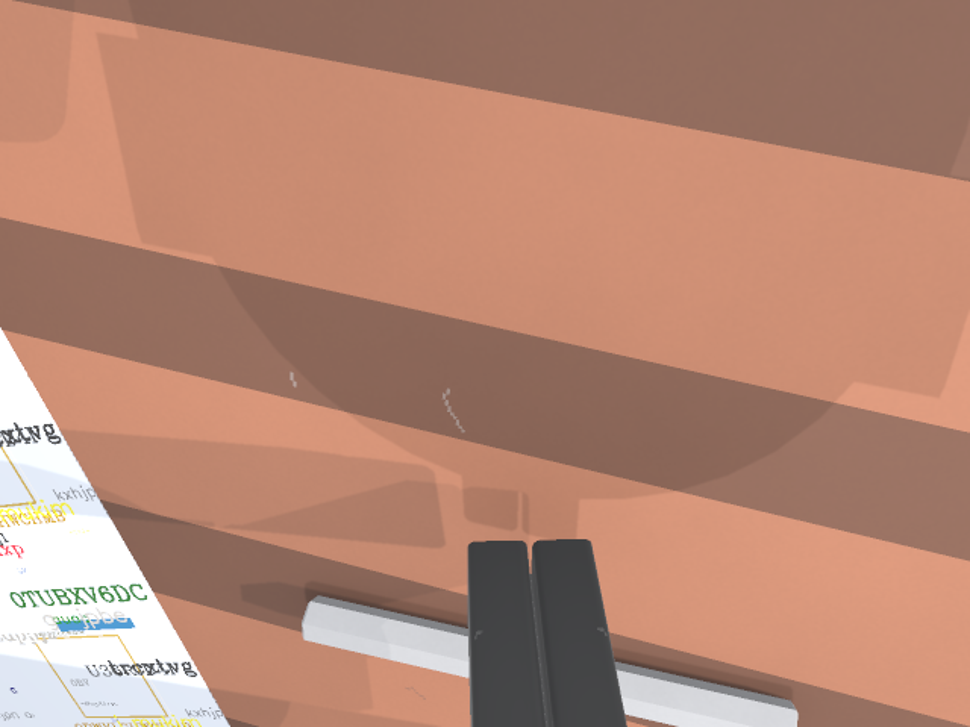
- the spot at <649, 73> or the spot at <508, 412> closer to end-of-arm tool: spot at <508, 412>
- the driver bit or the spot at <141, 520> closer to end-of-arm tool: driver bit
